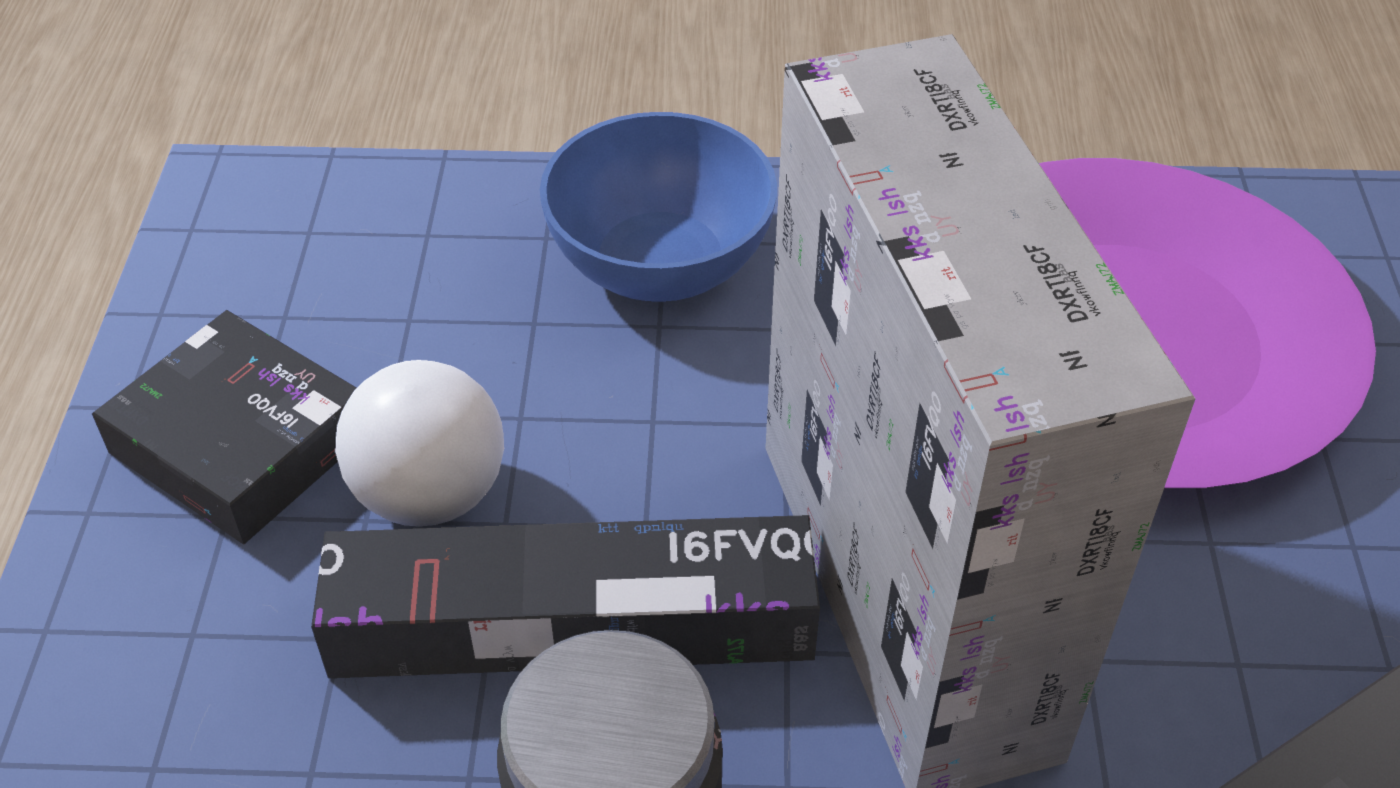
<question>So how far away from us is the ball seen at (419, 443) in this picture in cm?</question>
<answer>60.4 cm</answer>
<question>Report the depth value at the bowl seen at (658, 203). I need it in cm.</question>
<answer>77.3 cm</answer>
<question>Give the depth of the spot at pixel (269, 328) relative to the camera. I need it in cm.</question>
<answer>72.6 cm</answer>
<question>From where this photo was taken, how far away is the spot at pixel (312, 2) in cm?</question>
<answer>228.7 cm</answer>
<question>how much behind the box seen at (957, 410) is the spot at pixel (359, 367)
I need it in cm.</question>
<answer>27.4 cm</answer>
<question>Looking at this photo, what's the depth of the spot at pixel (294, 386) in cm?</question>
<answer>66.6 cm</answer>
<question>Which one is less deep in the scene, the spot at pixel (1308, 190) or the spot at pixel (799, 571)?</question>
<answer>the spot at pixel (799, 571)</answer>
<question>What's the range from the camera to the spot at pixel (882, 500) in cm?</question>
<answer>52.4 cm</answer>
